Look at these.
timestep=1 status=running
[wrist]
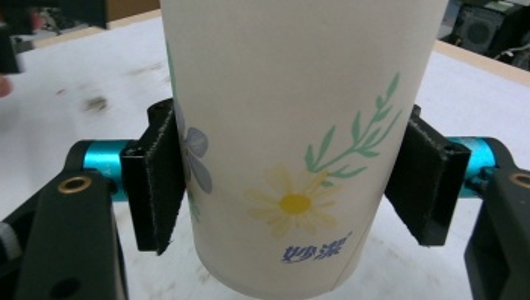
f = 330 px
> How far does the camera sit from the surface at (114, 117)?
28.8cm
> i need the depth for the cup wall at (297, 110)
6.4cm
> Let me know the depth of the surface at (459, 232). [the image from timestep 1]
19.9cm
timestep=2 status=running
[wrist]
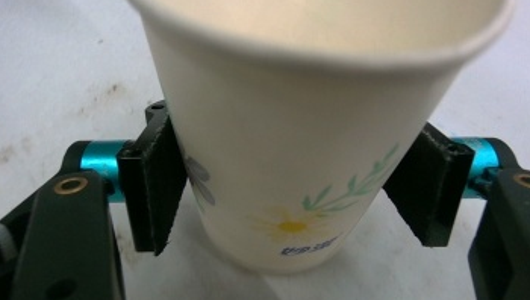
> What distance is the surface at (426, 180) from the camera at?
8.3cm
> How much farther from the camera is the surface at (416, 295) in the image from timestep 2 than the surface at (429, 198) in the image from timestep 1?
2.7cm
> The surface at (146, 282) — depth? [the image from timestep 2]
10.7cm
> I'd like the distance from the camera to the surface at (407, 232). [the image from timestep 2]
11.8cm
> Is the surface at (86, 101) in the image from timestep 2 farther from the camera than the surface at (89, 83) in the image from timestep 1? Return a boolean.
false
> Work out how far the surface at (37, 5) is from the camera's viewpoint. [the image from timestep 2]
18.7cm
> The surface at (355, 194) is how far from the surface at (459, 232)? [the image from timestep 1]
15.7cm
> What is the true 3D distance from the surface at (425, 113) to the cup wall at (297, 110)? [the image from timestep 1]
25.9cm
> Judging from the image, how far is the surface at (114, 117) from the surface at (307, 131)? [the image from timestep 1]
26.6cm
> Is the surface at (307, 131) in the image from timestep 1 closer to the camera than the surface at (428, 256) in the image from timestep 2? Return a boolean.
true
